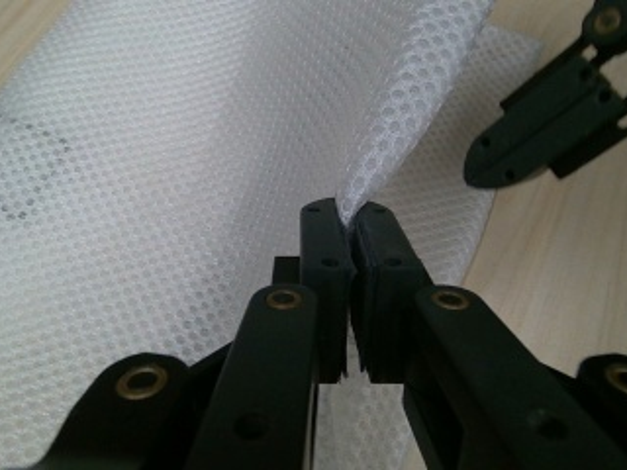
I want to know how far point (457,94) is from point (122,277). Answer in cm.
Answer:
15.9
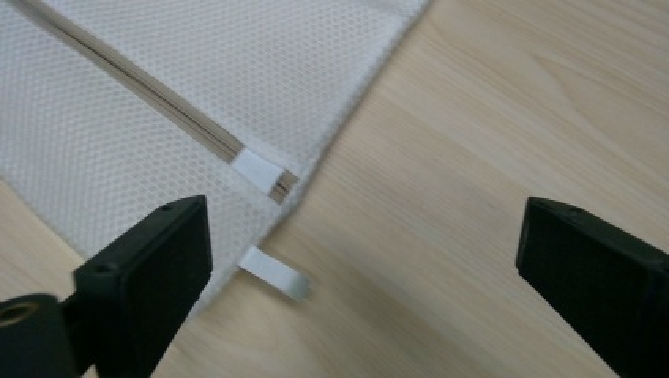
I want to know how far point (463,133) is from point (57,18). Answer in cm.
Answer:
23.7
